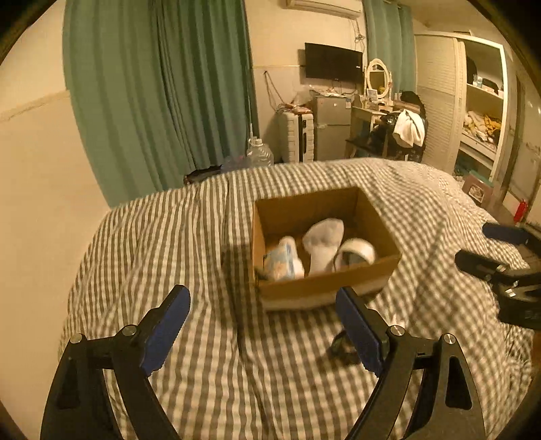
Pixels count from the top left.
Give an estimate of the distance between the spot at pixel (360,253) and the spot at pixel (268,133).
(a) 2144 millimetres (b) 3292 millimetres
a
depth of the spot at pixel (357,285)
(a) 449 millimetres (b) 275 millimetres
b
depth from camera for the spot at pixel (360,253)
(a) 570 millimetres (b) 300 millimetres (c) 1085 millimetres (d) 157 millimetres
b
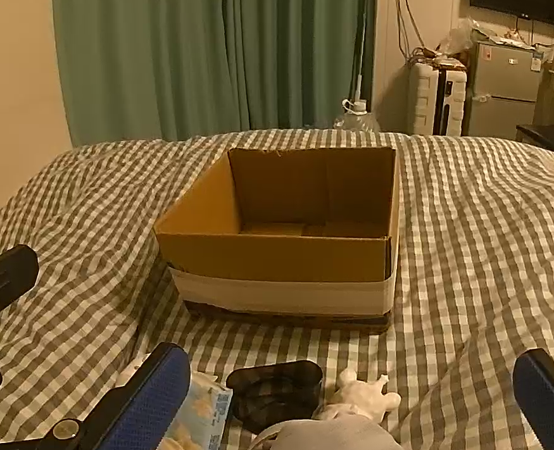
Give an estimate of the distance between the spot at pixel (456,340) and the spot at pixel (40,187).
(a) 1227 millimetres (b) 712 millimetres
b
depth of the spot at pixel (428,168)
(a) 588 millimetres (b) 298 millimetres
a
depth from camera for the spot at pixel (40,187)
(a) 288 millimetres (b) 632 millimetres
b
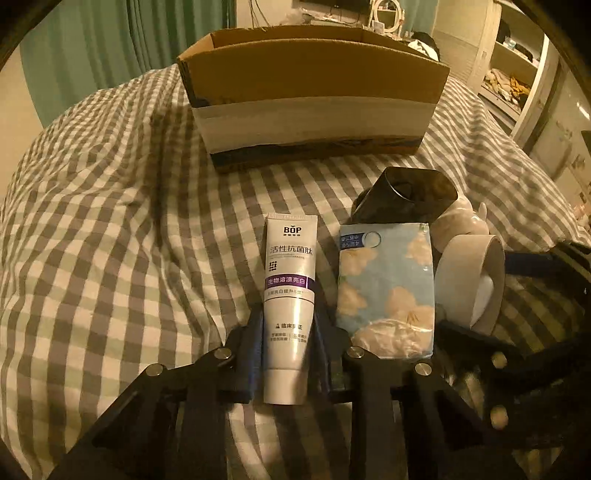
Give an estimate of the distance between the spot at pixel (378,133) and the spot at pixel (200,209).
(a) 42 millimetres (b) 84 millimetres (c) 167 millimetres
c
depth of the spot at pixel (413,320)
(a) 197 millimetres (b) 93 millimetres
b
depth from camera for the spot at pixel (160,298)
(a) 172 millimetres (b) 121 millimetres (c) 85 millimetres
b
